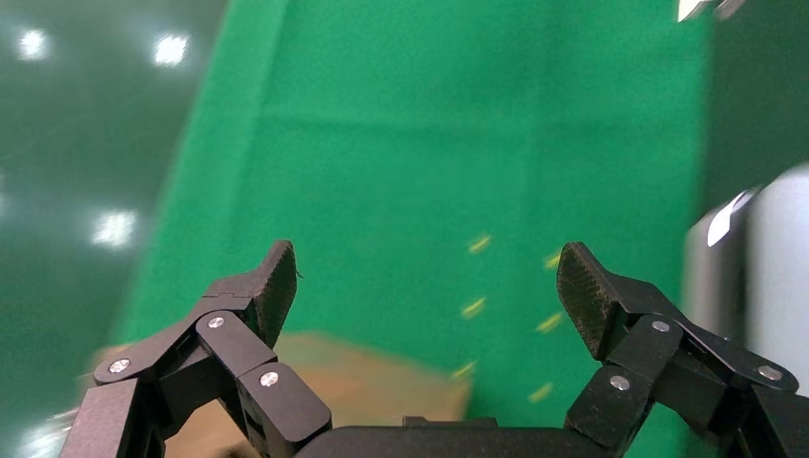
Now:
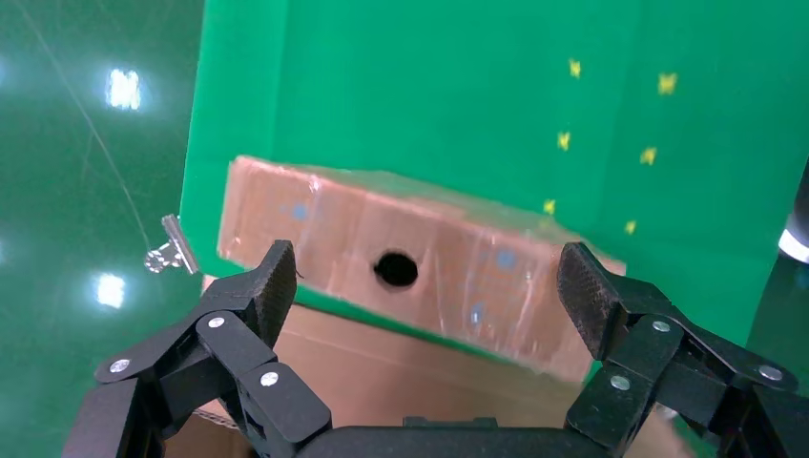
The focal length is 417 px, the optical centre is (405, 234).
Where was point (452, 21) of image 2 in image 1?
[370, 207]
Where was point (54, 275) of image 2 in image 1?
out of view
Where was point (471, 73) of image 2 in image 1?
[388, 250]
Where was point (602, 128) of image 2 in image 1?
[507, 293]
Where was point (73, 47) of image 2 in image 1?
[42, 235]
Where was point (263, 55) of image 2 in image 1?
[207, 239]
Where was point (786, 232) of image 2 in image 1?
hidden
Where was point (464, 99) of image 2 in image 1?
[382, 272]
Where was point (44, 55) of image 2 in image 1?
[14, 243]
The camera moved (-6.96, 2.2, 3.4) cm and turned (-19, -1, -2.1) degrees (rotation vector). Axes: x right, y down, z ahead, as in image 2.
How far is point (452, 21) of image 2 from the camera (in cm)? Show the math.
In image 1: (370, 207)
Lens distortion: small
With the camera's turn undone = (370, 207) rotated by (19, 1, 2.1) degrees = (379, 58)
Shift in x = 379 - 452 = -73 px
Pixels from centre = 379 - 405 = -26 px
Depth = (focal length * move right - pixels from centre * move ahead) / shift = (417 * (-6.96) - (-26) * 3.4) / (-73) = (-2902.32 - (-88.4)) / (-73) = -2813.92 / (-73) = 38.5 cm
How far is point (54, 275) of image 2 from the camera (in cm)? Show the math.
In image 1: out of view, so can't triangulate
Estimated depth ~ 45.8 cm
